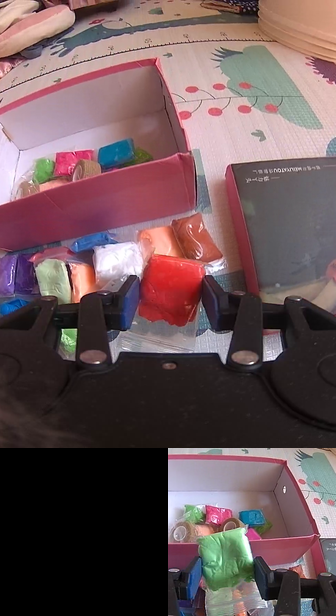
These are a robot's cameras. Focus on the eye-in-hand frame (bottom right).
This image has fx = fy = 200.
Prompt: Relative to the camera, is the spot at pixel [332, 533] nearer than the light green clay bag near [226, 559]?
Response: No.

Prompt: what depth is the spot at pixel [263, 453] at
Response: Approximately 61.8 cm.

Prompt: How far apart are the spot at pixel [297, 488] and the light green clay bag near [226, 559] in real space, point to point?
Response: Approximately 30.0 cm.

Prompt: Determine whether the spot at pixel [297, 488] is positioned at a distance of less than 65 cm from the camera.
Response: Yes.

